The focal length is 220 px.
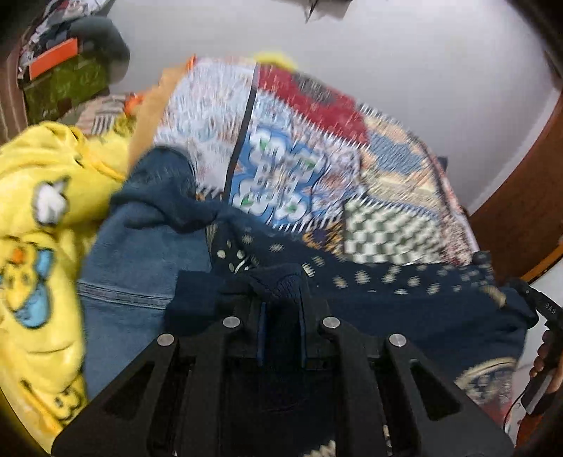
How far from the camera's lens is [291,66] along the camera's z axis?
793 mm

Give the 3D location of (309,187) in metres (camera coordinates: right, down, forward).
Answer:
(0.037, -0.056, 0.299)

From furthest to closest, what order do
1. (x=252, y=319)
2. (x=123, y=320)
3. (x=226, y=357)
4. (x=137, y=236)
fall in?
(x=137, y=236)
(x=123, y=320)
(x=252, y=319)
(x=226, y=357)

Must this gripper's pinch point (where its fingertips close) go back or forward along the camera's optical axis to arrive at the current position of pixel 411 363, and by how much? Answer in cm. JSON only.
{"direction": "back", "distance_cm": 7.7}

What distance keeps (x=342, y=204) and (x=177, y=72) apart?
291 millimetres

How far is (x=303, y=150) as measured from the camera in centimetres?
28.3

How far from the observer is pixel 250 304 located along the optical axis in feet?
0.31

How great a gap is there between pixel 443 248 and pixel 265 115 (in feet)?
1.12

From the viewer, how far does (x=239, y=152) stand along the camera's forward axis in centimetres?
24.5

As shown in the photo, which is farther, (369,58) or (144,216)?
(369,58)

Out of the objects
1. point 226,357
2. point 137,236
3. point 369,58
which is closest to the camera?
point 226,357

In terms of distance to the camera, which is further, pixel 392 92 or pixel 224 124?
pixel 392 92

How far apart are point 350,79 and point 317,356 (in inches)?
44.32

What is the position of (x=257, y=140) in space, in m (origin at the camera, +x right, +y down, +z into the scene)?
(-0.032, -0.107, 0.250)

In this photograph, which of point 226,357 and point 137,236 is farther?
point 137,236

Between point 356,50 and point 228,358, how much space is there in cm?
112.8

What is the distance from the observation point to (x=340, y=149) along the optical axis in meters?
0.33

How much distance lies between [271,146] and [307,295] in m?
0.21

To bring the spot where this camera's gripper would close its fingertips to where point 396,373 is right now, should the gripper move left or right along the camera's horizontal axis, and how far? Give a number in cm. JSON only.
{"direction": "right", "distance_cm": 3.7}

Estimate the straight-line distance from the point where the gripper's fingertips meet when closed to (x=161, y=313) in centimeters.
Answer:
11.2

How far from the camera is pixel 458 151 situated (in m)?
1.07

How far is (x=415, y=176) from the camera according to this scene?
32.3cm

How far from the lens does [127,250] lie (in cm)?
15.6

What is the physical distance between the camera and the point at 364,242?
247 millimetres

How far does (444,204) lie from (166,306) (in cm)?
51.8

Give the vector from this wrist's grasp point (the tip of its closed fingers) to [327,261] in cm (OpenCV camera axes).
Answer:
(4.2, -0.3, 6.6)

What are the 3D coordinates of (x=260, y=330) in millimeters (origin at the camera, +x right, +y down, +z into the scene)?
(-9, 41, 78)
